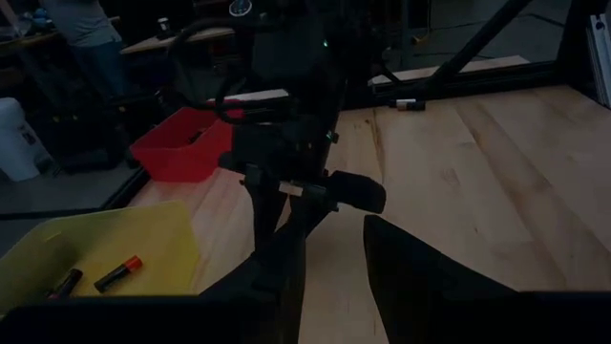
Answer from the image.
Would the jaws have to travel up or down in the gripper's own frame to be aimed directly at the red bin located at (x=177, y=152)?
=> down
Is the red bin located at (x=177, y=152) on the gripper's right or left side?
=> left
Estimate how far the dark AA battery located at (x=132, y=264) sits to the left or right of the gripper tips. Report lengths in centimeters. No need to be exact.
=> left: 21 centimeters
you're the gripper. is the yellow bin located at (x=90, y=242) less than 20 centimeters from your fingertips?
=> nope
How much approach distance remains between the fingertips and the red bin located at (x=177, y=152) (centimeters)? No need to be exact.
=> about 35 centimeters
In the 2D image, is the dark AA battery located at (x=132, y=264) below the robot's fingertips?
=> yep
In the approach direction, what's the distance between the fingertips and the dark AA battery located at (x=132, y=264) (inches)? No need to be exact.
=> about 8 inches
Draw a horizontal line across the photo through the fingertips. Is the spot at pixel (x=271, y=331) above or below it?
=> below
